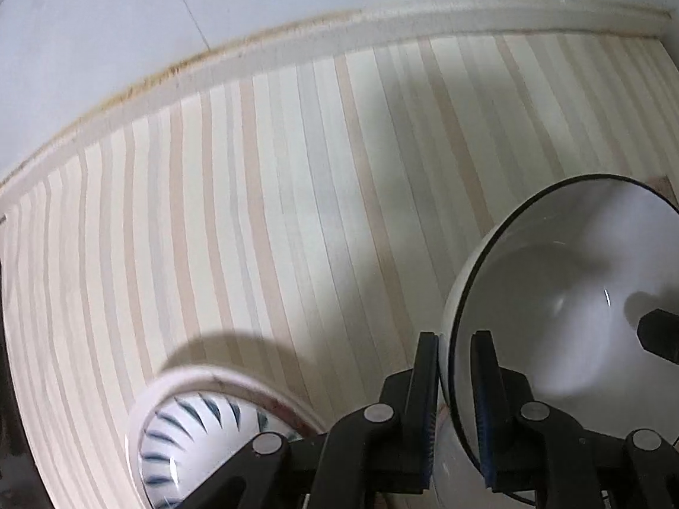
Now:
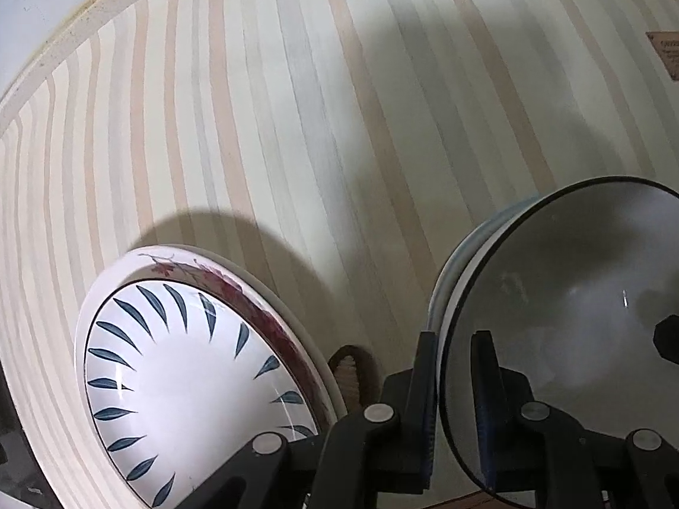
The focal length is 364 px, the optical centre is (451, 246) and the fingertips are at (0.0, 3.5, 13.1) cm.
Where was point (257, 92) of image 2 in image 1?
[293, 238]
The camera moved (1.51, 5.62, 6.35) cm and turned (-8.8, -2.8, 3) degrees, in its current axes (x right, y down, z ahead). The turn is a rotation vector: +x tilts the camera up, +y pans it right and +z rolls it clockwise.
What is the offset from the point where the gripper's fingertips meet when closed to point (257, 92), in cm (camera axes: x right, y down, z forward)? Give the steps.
Same point in image 1: (293, 238)
Lens distortion: too large to triangulate
Depth ≈ 19.2 cm
Right of the camera ≈ -12.4 cm
Down from the camera ≈ -9.8 cm
Offset = (right, down, depth) - fingertips = (-12.4, -9.8, 19.2) - (0.0, 3.5, 13.1) = (-12.4, -13.3, 6.1) cm
If I closed now, would that point be between the fingertips? no
